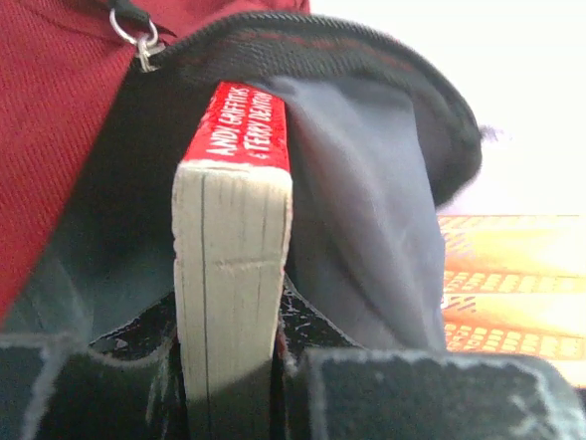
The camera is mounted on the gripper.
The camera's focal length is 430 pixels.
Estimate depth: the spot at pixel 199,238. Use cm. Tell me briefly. The range from the camera to the spot at pixel 199,238 is 6 cm.
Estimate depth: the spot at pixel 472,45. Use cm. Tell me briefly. The range from the camera to the spot at pixel 472,45 is 47 cm.
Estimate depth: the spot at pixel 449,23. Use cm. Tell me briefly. The range from the camera to the spot at pixel 449,23 is 45 cm.
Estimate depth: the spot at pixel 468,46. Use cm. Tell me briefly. The range from the camera to the spot at pixel 468,46 is 47 cm.
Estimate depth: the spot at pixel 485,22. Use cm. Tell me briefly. The range from the camera to the spot at pixel 485,22 is 44 cm.
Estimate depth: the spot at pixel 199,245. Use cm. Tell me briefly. The range from the camera to the spot at pixel 199,245 is 6 cm.
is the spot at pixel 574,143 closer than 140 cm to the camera Yep
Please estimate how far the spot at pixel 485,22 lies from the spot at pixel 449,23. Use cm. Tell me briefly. The distance from the spot at pixel 485,22 to the spot at pixel 449,23 is 3 cm.
